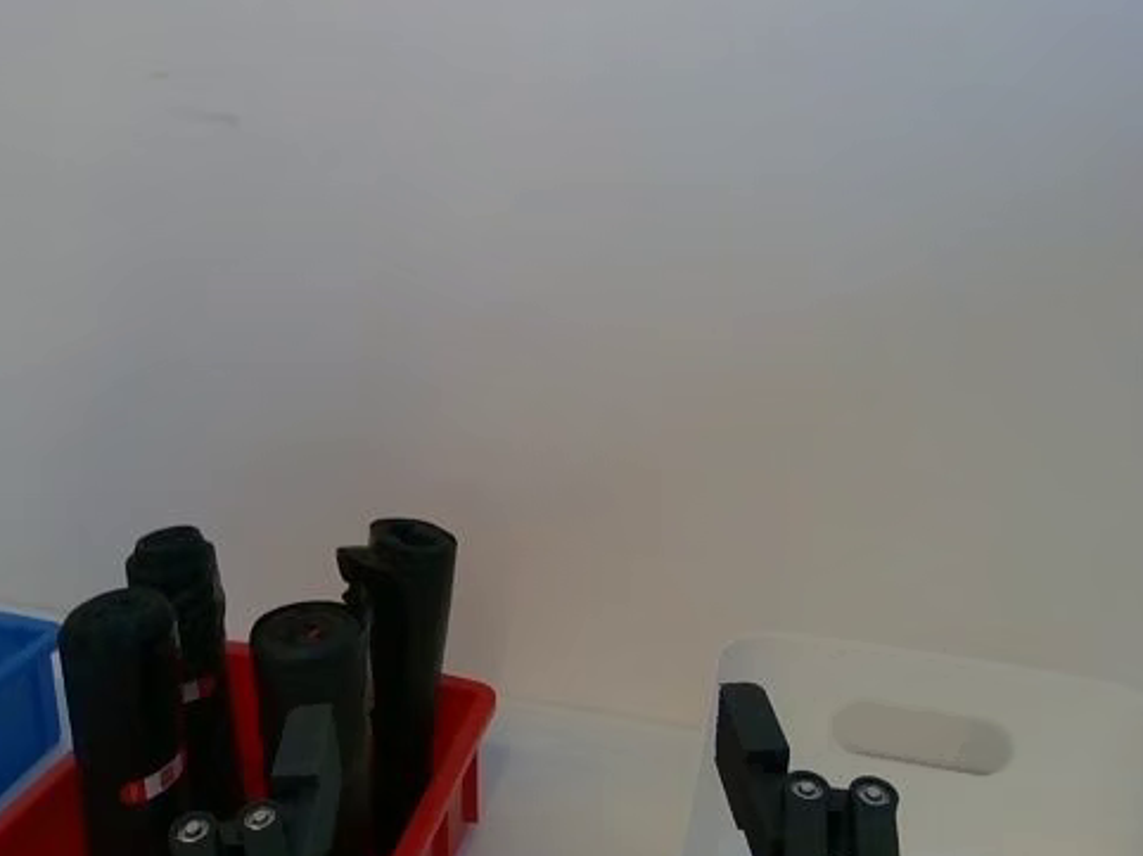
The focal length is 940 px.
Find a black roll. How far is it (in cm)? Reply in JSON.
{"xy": [117, 646], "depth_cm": 35.4}
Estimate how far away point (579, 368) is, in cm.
52.2
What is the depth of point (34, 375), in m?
0.632
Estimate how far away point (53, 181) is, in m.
0.578
